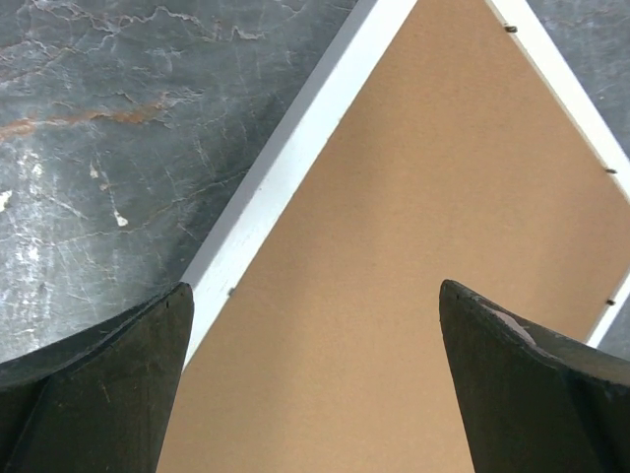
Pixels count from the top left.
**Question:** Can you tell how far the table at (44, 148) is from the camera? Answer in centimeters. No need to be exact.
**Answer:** 18 cm.

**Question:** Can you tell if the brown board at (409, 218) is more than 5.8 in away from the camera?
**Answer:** Yes.

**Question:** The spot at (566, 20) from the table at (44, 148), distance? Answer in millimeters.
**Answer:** 331 mm.

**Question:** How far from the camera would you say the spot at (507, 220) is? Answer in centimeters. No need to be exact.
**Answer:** 29 cm.

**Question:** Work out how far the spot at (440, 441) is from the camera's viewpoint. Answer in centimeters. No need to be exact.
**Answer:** 32 cm.

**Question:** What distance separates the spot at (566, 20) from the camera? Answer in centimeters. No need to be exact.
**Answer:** 29 cm.

